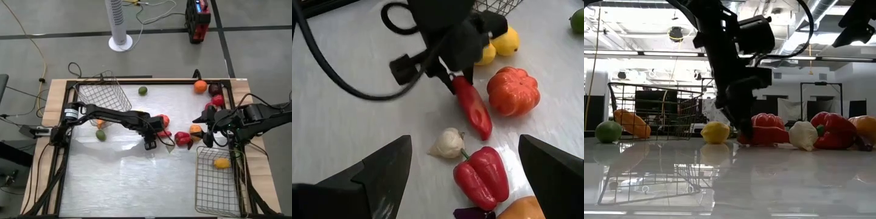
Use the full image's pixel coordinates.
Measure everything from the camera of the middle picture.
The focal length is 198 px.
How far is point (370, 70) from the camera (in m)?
0.457
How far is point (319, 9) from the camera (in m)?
0.612
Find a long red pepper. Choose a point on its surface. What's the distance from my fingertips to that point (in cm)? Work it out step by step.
Where the fingertips would meet: pixel (465, 144), depth ~ 10.9 cm
Long red pepper: pixel (473, 109), depth ~ 31.8 cm
Forward = object depth - fingertip depth = 31.8 - 10.9 = 20.9 cm
Right of the fingertips ~ 3.1 cm
Down from the fingertips ~ -2.0 cm
Total distance = sqrt(forward**2 + right**2 + down**2) = sqrt(20.9**2 + 3.1**2 + (-2.0)**2) = 21.2 cm
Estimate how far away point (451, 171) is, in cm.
31.5
